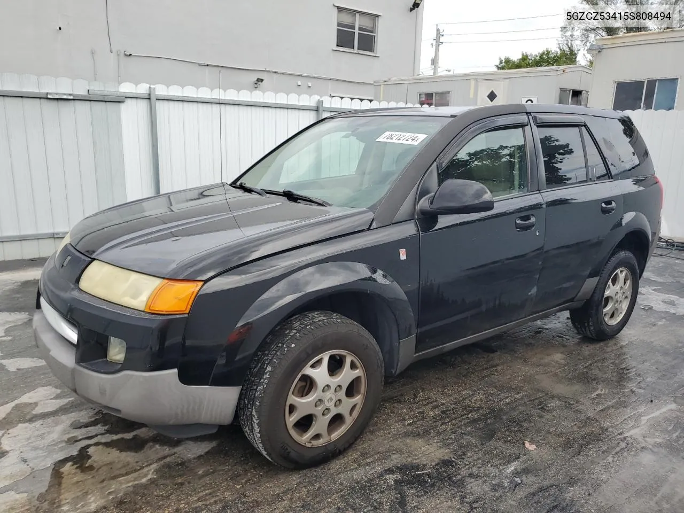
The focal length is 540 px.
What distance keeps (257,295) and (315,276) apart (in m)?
0.30

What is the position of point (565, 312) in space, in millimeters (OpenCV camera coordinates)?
(2290, 573, 5551)

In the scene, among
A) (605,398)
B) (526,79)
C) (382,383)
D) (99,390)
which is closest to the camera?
(99,390)

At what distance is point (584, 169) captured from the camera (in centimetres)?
402

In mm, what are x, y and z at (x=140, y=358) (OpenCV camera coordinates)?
(-828, 419, 2225)

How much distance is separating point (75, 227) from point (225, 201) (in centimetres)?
86

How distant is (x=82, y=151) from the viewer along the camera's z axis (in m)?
6.77

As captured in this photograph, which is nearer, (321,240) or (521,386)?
(321,240)

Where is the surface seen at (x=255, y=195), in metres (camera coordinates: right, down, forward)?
(-0.54, -0.38, 3.38)

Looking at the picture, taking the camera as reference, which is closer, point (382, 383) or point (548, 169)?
point (382, 383)

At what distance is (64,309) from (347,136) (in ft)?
6.87

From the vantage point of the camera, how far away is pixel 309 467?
8.80ft

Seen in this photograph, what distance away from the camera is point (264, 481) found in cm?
260

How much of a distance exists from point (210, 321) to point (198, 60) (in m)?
13.8

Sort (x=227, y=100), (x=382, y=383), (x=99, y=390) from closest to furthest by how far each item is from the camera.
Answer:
(x=99, y=390) < (x=382, y=383) < (x=227, y=100)

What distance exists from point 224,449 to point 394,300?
3.91 feet

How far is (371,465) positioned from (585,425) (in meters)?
1.39

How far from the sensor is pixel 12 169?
638 cm

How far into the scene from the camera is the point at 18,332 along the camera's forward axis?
14.4ft

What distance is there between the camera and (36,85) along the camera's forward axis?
20.9 ft

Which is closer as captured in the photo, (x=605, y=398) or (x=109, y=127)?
(x=605, y=398)

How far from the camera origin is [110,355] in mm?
2328

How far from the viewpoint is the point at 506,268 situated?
3387mm
